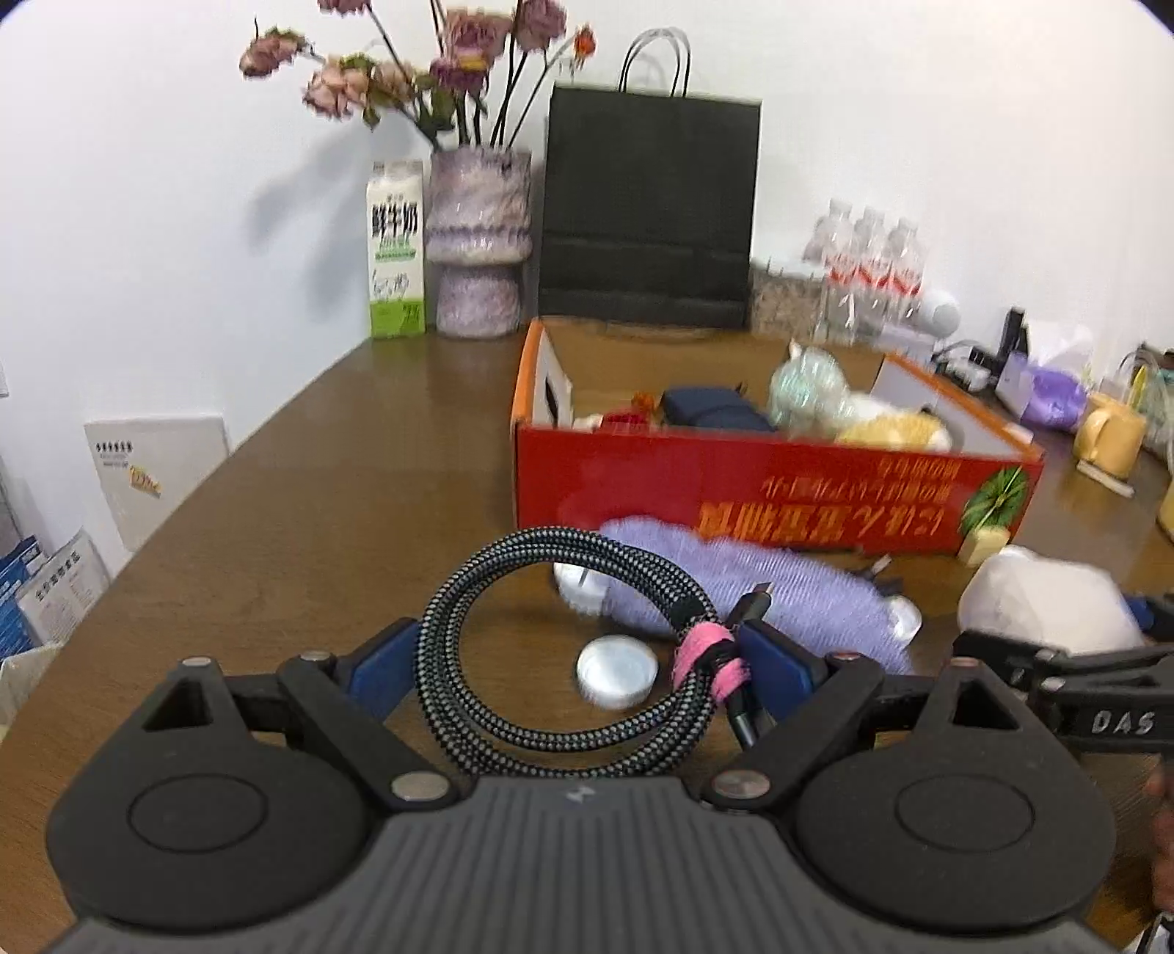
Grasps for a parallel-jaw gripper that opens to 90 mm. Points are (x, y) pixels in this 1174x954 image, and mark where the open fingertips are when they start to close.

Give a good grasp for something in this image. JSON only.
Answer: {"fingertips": [[549, 671], [681, 687]]}

